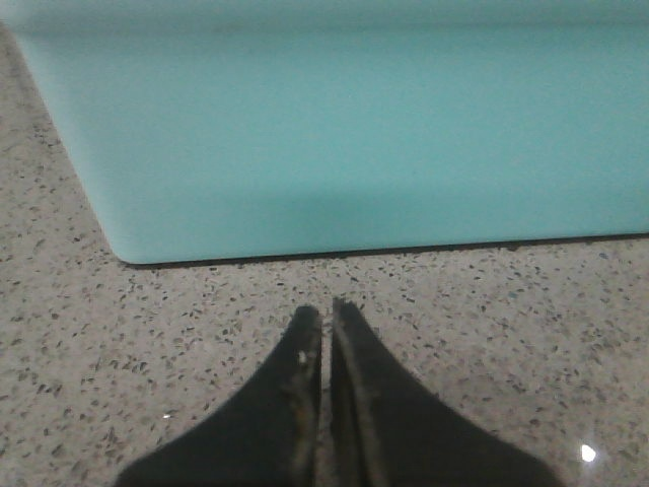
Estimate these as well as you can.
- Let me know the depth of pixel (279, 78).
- Depth: 14.0 cm.
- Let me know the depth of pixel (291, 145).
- Depth: 15.4 cm.
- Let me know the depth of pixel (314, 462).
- Depth: 5.3 cm.
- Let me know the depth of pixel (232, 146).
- Depth: 15.2 cm.
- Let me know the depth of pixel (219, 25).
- Depth: 12.8 cm.
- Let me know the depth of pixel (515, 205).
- Depth: 18.3 cm.
